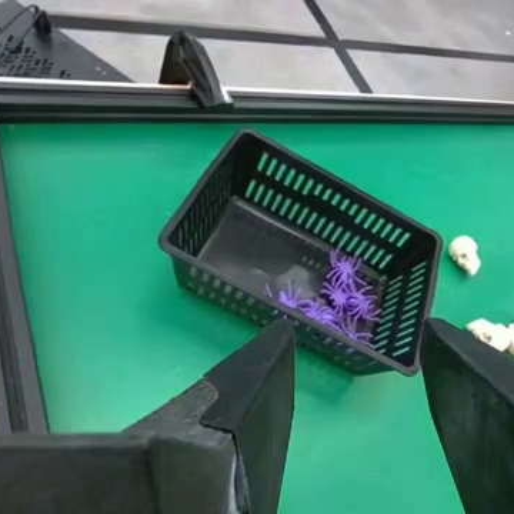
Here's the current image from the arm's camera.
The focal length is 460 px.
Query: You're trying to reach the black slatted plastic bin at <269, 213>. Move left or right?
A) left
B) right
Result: A
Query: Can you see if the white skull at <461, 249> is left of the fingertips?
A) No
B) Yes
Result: A
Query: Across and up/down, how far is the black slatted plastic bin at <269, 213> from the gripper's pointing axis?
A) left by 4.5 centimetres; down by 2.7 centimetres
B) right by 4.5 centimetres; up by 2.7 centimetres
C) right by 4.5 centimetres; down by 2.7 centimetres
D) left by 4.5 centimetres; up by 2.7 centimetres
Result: A
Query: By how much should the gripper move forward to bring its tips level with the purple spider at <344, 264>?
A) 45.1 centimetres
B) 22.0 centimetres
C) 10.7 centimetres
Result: B
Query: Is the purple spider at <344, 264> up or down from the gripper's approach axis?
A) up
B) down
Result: B
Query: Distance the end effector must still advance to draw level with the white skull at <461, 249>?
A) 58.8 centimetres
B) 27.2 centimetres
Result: B
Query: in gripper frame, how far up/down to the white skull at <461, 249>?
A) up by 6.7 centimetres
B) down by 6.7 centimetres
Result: B
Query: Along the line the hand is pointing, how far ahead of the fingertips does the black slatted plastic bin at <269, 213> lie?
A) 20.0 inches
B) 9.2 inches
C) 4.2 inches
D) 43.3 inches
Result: B
